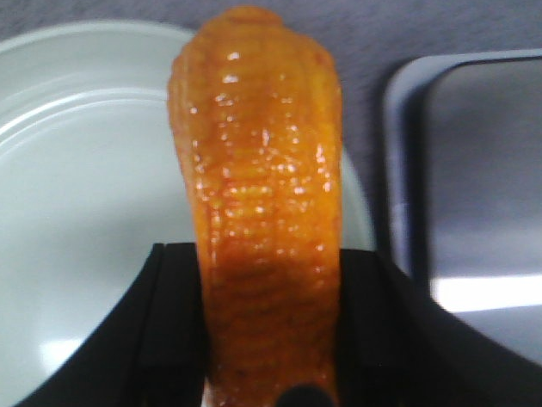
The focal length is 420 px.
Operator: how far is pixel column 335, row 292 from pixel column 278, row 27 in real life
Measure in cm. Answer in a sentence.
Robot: A string stretched from pixel column 278, row 27 to pixel column 335, row 292 would measure 6 centimeters.
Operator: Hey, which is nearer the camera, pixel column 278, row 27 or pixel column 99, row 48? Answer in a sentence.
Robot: Between pixel column 278, row 27 and pixel column 99, row 48, the one closer to the camera is pixel column 278, row 27.
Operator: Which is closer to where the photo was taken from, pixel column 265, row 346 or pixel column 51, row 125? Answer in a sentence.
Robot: Of pixel column 265, row 346 and pixel column 51, row 125, the camera is closer to pixel column 265, row 346.
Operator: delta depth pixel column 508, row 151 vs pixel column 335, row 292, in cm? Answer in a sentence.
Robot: Relative to pixel column 335, row 292, pixel column 508, row 151 is further back by 8 centimeters.
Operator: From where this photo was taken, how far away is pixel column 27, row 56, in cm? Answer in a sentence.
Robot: Pixel column 27, row 56 has a depth from the camera of 16 centimeters.
